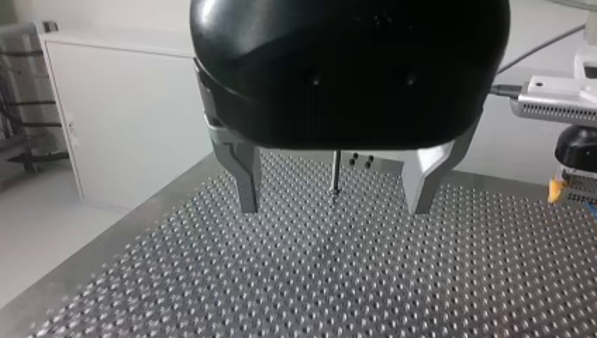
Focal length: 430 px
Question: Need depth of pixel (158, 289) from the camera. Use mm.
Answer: 477 mm

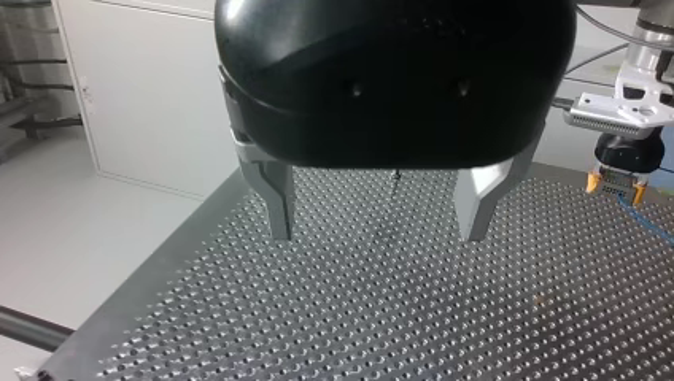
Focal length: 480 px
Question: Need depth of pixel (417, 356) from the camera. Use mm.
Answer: 522 mm

